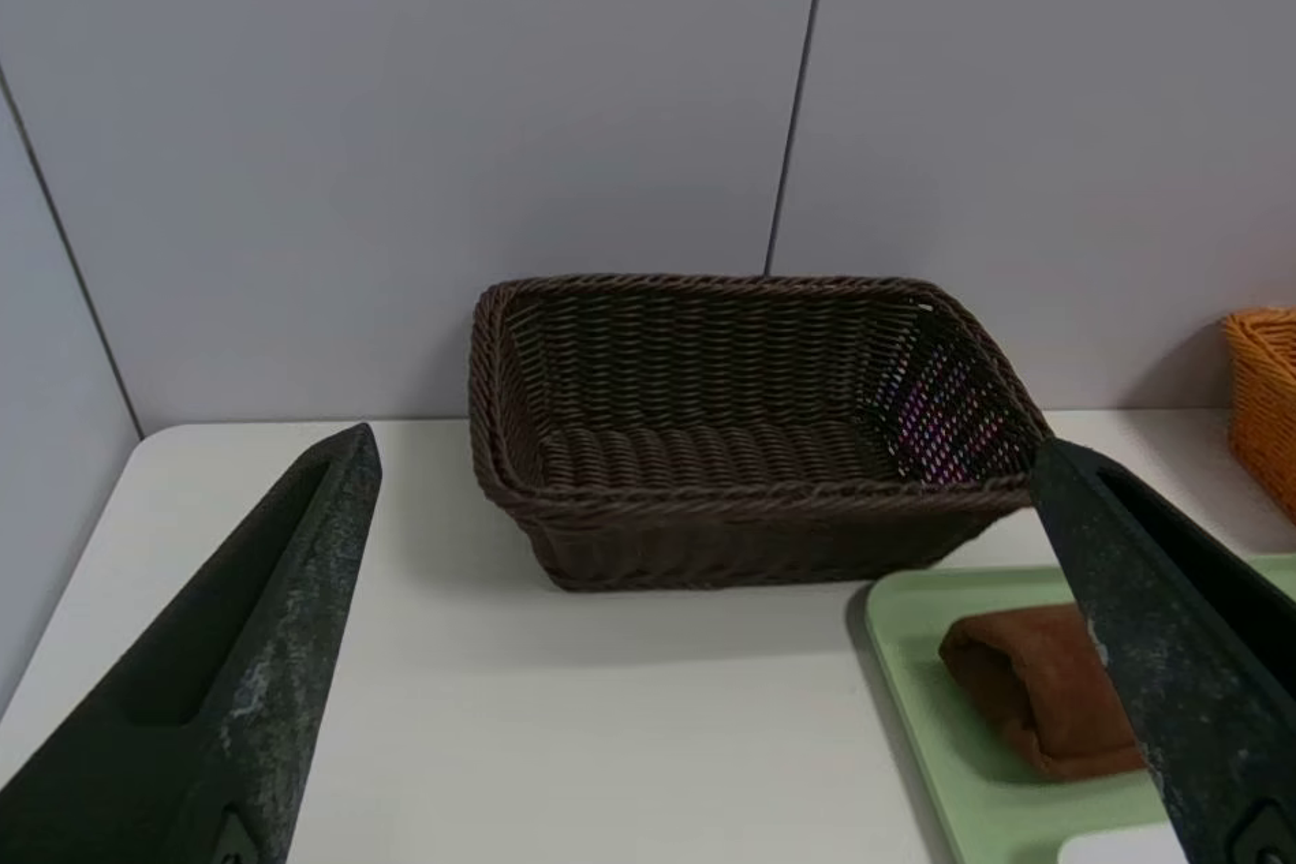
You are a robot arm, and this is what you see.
Taking depth into account, the dark brown basket at (749, 429) and the dark brown towel at (1022, 654) are 24.1 centimeters apart.
The length of the dark brown basket at (749, 429) is about 29.0 centimeters.
